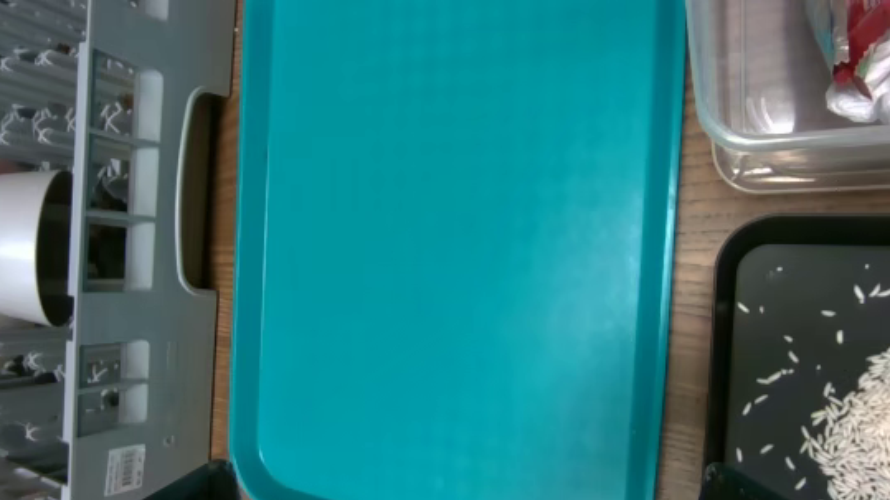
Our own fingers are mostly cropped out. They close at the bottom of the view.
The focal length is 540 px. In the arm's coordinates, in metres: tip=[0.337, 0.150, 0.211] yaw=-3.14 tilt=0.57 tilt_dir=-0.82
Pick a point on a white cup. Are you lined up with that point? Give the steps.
White cup: at (14, 228)
Where the gripper would land: (625, 352)
Gap right in the image ≈ -0.376 m
Gap up in the image ≈ 0.071 m
Image right, in the arm's axes = (cos(yaw), sin(yaw)) = (cos(-3.14), sin(-3.14)) = (-1.000, -0.002)
Image up, in the arm's axes = (-sin(yaw), cos(yaw)) = (0.002, -1.000)
Move = gap right × image right + gap up × image up = -0.376 × (-1.000, -0.002) + 0.071 × (0.002, -1.000) = (0.376, -0.070) m
Goal = tip + move = (0.337, 0.150) + (0.376, -0.070) = (0.713, 0.080) m
Distance to move = √(0.376² + (-0.070)²) = 0.382 m
Lined up (within 0.02 m)? 0.382 ≥ 0.02, so no
